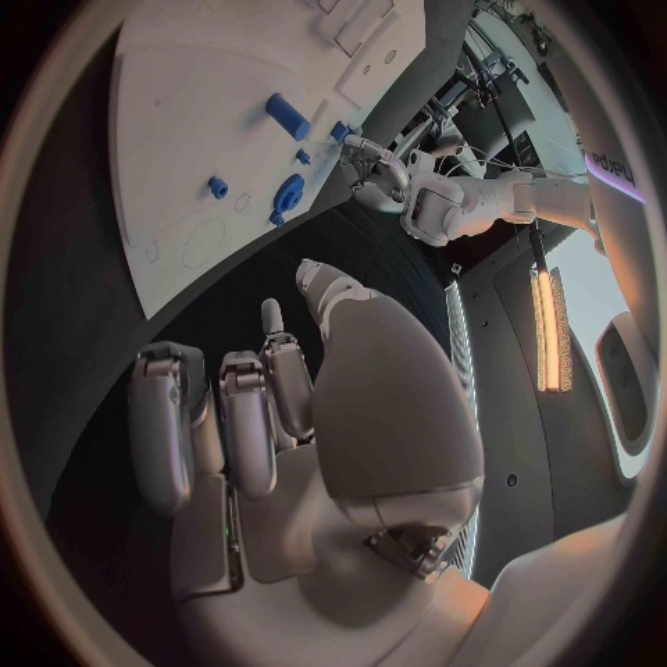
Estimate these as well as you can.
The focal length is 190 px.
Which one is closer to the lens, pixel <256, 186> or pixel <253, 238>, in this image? Pixel <256, 186>
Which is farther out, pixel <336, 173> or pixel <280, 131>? Pixel <336, 173>
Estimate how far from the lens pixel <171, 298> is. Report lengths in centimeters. About 19.2 centimeters
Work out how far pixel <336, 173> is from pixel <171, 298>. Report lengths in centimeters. About 41.5 centimeters
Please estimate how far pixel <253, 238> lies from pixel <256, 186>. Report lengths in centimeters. About 11.2 centimeters
